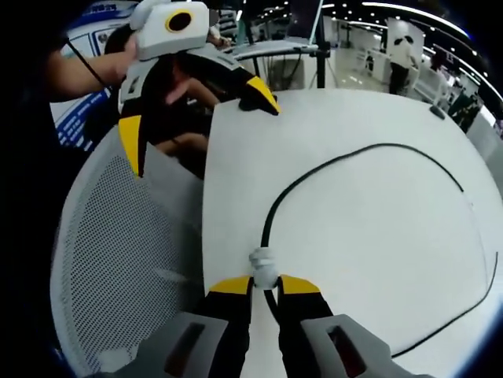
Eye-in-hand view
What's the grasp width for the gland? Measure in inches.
0.7 inches

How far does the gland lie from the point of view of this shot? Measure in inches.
4.4 inches

